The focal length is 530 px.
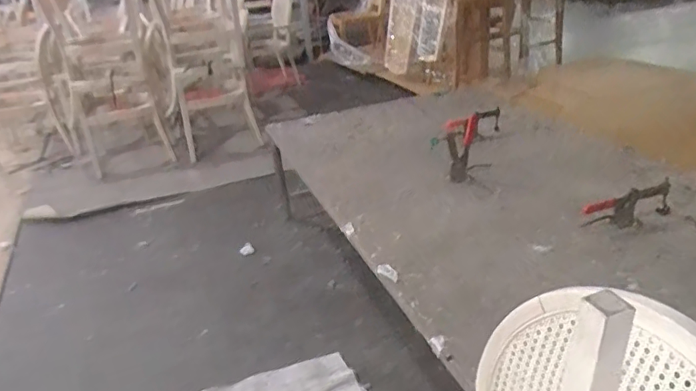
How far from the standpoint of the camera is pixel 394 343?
1.961 metres

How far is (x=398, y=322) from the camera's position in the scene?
2014mm

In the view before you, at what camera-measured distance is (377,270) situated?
4.714 ft

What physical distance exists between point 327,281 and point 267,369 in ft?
1.644

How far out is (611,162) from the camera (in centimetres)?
188.8

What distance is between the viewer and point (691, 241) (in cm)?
142.1

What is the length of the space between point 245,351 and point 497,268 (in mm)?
1096

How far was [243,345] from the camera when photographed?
6.610ft

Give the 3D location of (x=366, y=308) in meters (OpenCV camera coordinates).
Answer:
(0.074, 0.461, 2.143)

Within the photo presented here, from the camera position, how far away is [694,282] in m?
1.271

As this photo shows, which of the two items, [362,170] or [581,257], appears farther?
[362,170]

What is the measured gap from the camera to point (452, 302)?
4.095ft

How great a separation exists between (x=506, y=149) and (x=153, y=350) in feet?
5.287

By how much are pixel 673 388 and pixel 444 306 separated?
67.6 centimetres

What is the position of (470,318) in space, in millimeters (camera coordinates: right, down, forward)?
(275, 277, 1182)

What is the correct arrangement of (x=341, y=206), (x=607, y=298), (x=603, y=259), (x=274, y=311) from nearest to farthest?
(x=607, y=298)
(x=603, y=259)
(x=341, y=206)
(x=274, y=311)

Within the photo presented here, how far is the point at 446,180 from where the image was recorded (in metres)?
1.889

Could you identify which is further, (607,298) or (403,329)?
(403,329)

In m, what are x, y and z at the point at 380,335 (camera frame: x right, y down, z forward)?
(0.123, 0.534, 2.008)

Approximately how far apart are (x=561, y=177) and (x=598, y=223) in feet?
1.190

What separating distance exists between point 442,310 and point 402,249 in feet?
1.013

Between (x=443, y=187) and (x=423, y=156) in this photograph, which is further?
(x=423, y=156)

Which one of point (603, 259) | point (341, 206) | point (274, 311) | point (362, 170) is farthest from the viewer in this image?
point (274, 311)
